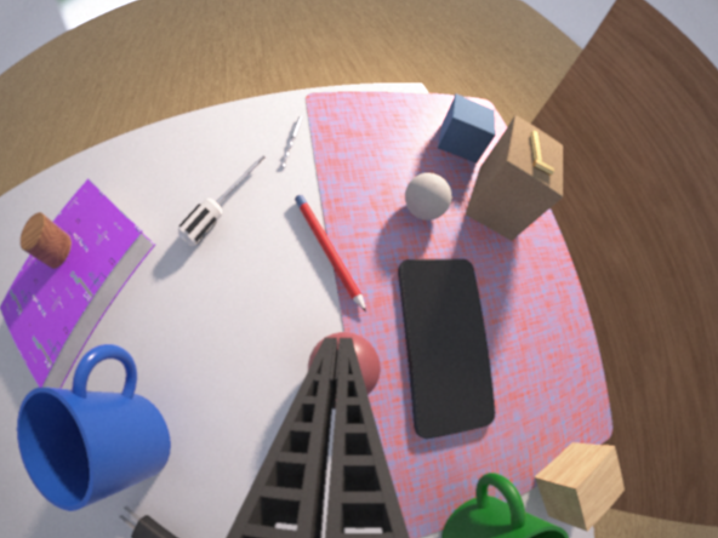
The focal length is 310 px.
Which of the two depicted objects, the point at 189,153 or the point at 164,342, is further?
the point at 189,153

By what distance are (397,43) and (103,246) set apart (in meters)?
2.286

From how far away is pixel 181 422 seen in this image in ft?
0.628

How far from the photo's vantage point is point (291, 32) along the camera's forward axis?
1688mm

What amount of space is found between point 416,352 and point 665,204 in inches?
18.01

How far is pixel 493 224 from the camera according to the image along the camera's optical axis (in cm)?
28.5

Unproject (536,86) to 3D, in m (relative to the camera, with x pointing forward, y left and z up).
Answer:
(1.883, -1.424, 1.472)

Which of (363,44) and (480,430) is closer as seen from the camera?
(480,430)

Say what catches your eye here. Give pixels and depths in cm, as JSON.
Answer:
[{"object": "screwdriver", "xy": [208, 212], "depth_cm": 23.6}, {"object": "charger", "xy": [154, 537], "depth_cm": 13.4}, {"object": "ball", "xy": [427, 196], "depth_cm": 24.9}, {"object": "mug", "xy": [108, 431], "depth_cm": 11.6}, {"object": "pen", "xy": [330, 251], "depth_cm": 25.0}, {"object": "phone", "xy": [445, 347], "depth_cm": 23.4}]

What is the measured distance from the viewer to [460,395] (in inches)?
8.67

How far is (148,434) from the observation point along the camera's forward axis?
0.512 feet

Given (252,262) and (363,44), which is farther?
(363,44)

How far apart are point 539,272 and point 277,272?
258 millimetres

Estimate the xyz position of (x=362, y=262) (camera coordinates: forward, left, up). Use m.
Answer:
(0.260, -0.003, 0.006)

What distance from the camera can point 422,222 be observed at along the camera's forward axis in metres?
0.283

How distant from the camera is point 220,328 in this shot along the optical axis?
0.734 feet

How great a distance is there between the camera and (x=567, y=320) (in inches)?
10.54

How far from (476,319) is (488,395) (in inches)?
2.59
